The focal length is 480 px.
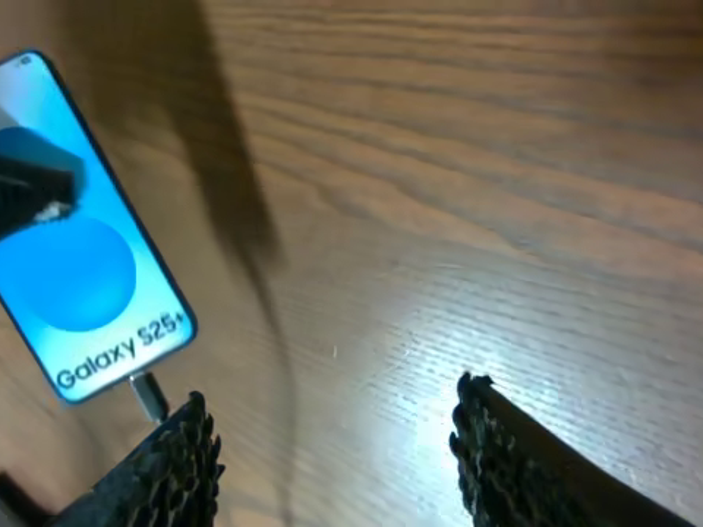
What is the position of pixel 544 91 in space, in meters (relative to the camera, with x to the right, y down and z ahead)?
(0.072, -0.065, 0.184)

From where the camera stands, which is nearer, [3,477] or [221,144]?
[221,144]

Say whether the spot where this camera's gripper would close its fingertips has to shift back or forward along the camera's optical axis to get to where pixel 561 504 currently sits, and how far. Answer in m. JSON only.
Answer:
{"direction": "back", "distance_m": 0.034}

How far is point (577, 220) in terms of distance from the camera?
0.608 ft

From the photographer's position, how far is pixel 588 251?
0.608 ft

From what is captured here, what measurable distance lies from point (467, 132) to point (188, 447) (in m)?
0.165

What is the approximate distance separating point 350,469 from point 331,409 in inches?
1.35

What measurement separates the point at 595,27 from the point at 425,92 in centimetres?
6.5

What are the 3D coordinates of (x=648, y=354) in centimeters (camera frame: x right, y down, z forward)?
(10.8, 3.4, 18.1)

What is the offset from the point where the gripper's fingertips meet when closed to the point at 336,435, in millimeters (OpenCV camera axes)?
(-2, 60, 167)

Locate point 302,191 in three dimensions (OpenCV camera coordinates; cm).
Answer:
(-2.6, -3.8, 24.7)

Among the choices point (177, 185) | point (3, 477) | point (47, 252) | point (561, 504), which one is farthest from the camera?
point (3, 477)

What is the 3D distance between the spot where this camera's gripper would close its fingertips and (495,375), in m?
0.136

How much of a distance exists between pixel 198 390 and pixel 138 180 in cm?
14.9

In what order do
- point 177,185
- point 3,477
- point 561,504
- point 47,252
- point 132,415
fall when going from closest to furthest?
point 561,504, point 47,252, point 177,185, point 132,415, point 3,477

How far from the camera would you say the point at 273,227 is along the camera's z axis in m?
0.262

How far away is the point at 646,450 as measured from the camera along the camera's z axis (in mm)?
186

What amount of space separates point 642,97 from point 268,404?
23.7 cm

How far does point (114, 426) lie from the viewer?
0.381m

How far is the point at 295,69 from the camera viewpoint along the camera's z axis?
23.8 centimetres

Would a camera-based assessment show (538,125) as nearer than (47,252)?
Yes

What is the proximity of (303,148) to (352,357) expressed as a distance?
0.111 m

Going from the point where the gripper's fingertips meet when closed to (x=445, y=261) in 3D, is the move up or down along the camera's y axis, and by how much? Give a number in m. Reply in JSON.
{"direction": "up", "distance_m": 0.035}

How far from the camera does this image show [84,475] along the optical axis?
424 mm

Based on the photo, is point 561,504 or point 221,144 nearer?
point 561,504

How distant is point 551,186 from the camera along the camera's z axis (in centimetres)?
18.8

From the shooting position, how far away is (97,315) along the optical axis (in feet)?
0.722
